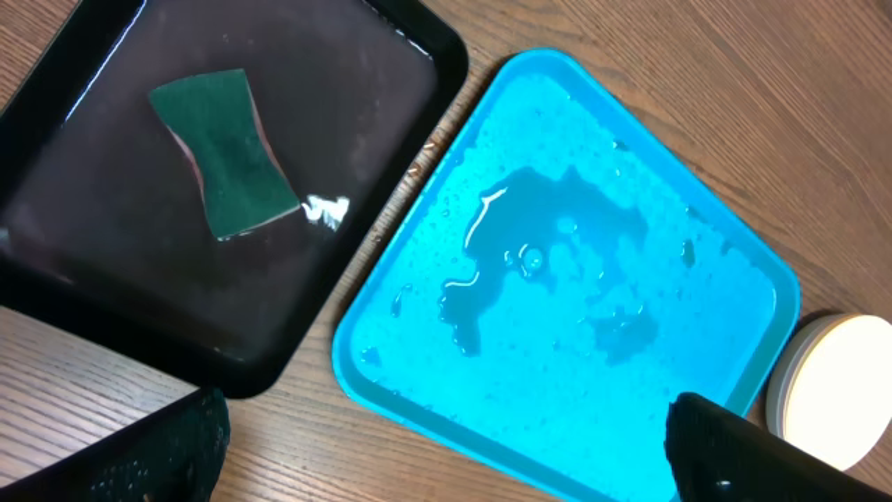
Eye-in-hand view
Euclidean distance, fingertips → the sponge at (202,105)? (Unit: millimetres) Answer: 239 millimetres.
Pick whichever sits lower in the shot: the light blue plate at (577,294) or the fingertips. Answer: The fingertips.
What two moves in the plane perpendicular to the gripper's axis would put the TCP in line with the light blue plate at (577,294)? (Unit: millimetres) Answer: Right: 112 millimetres, down: 132 millimetres.
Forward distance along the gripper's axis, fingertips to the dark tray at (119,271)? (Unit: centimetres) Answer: 17 centimetres.
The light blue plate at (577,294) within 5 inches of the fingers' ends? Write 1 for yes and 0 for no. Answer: 0
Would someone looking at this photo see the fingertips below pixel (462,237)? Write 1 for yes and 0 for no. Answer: 1.
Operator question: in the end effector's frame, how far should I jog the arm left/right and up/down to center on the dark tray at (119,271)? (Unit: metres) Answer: Left: 0.20 metres, down: 0.06 metres.
